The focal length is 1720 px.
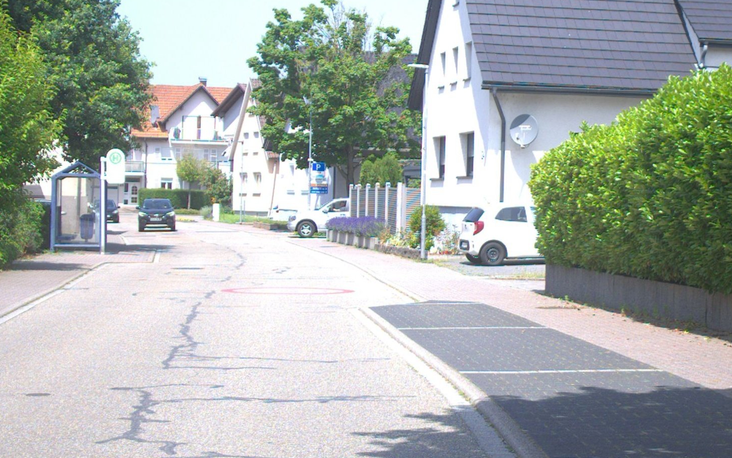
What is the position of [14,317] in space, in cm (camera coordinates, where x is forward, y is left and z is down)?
(2332, 473, 118)

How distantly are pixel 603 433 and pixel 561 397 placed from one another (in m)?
2.16

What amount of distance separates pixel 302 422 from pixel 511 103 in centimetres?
3191

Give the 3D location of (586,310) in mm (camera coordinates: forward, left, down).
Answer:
(24862, -3194, 1166)

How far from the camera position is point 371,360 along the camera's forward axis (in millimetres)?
17416

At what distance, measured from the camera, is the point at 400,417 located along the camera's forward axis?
1285cm

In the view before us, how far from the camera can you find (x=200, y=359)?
57.0 feet

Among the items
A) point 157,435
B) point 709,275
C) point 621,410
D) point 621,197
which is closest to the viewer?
point 157,435

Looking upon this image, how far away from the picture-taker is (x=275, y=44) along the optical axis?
8000 cm

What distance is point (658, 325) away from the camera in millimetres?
21529

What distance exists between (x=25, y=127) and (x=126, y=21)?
54.7 feet

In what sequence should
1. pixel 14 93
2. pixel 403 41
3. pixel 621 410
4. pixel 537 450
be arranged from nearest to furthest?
pixel 537 450, pixel 621 410, pixel 14 93, pixel 403 41

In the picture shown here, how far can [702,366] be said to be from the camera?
16.5 m

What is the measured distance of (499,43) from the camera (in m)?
44.1

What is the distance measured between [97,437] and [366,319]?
11.7 m

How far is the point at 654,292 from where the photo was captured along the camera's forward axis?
23.9 metres

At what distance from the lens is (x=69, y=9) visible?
5122cm

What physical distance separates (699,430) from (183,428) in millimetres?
3572

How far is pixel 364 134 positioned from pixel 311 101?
3.10 metres

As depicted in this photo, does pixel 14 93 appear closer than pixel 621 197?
No

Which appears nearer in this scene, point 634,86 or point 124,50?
point 634,86

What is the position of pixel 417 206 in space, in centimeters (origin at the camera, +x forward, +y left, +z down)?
(5325, -159, -69)

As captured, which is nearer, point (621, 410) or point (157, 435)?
point (157, 435)
